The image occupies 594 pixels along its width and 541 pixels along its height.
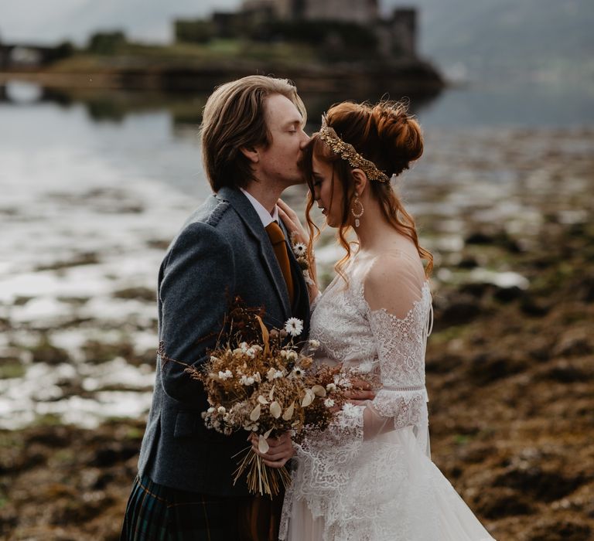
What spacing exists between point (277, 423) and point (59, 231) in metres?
14.3

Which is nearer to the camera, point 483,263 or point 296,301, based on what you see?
point 296,301

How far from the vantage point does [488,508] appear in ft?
18.9

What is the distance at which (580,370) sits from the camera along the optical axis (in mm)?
8492

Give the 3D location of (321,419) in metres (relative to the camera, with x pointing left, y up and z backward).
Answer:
(-0.09, -0.57, -3.10)

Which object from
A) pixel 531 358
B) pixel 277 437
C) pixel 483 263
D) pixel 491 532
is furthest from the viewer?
pixel 483 263

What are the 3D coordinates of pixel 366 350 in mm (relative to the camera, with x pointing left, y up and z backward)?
(-298, -344, -3465)

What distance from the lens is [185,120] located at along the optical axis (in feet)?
133

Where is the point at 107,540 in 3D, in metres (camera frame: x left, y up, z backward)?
(1.38, -1.97, -5.87)

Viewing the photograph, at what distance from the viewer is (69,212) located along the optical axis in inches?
722

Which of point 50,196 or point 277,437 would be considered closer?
point 277,437

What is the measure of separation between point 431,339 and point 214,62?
59.6 meters

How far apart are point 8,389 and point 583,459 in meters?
5.99

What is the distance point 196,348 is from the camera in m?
3.19

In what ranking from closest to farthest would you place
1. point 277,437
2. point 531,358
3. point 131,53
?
point 277,437 < point 531,358 < point 131,53

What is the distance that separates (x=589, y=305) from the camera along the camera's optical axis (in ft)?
36.2

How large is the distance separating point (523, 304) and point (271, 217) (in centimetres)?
847

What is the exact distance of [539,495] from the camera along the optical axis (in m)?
5.86

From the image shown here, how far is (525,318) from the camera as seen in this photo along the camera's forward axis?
11.1 metres

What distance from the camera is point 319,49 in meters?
75.8

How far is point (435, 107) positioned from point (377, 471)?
6136 centimetres

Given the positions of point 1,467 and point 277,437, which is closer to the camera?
point 277,437

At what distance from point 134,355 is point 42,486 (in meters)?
3.16
